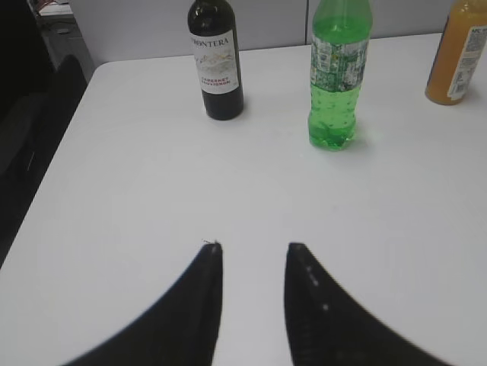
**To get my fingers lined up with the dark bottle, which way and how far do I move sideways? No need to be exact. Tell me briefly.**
From here, 4 centimeters to the left.

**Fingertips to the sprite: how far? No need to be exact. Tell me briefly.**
The fingertips are 33 centimeters from the sprite.

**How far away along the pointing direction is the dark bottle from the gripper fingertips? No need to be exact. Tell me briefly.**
40 centimeters forward.

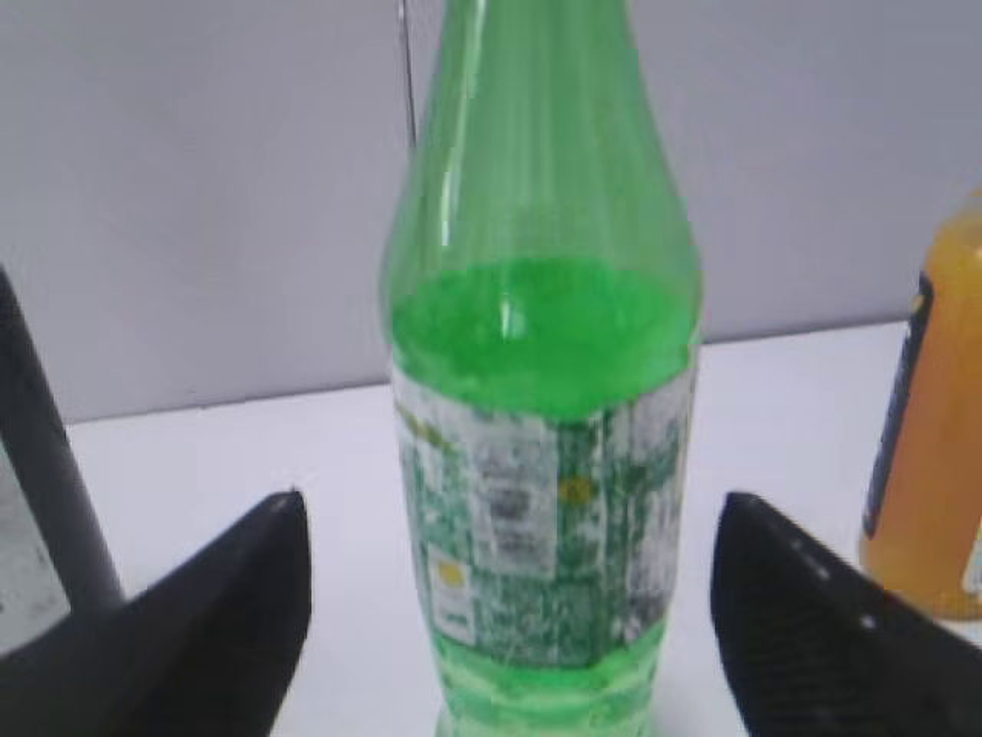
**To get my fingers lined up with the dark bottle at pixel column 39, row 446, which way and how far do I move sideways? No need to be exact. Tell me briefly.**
From here, 13 centimeters to the left.

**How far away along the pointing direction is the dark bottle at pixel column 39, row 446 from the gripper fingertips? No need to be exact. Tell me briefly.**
9 centimeters forward.

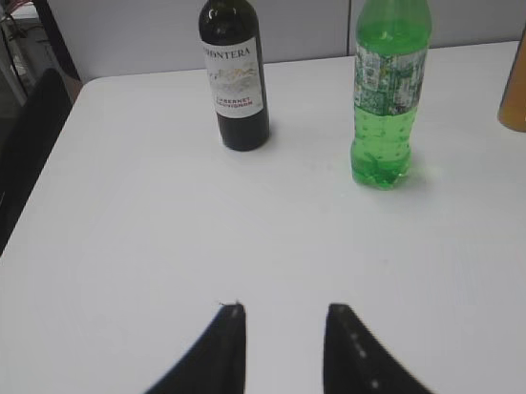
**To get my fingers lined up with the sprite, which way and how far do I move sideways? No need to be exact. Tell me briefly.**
From here, 9 centimeters to the right.

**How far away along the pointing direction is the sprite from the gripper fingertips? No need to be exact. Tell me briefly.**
31 centimeters forward.

